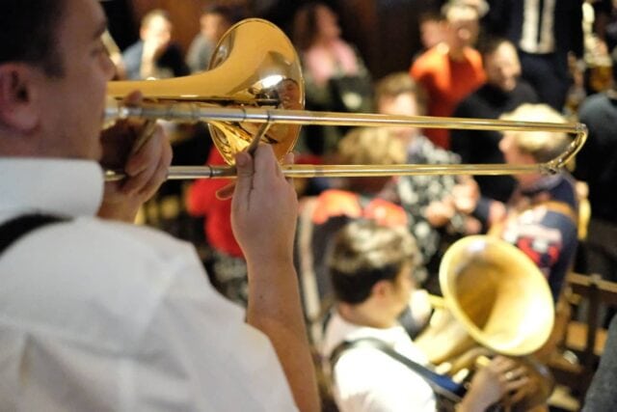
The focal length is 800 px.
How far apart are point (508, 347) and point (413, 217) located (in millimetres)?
902

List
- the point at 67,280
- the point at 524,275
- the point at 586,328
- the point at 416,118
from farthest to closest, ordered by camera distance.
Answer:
1. the point at 586,328
2. the point at 524,275
3. the point at 416,118
4. the point at 67,280

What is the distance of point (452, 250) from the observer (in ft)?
5.71

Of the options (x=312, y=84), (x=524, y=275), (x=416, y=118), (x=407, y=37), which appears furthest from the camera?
(x=407, y=37)

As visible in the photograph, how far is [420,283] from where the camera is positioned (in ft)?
7.42

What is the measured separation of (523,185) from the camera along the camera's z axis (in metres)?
2.24

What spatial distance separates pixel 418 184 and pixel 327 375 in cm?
88

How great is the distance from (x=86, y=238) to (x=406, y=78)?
2.36 m

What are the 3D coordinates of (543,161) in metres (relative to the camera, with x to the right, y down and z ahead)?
(0.67, -0.13, 2.30)

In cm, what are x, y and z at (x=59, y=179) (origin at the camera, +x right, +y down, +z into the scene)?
(-19, -2, 63)

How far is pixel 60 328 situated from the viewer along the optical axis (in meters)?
0.58

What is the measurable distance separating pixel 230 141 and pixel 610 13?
2578 mm

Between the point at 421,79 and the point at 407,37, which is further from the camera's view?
the point at 407,37

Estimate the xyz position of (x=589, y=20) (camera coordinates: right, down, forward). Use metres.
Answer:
(1.17, -0.77, 3.36)

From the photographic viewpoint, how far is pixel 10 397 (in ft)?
1.98

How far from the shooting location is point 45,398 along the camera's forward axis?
0.60m

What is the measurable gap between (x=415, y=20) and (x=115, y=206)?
11.7 ft

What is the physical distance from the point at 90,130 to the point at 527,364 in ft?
3.91

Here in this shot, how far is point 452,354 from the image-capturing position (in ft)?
5.29

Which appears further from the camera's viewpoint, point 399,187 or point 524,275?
point 399,187

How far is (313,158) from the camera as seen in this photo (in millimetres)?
2766

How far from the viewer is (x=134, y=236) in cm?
61

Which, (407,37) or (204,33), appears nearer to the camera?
(204,33)
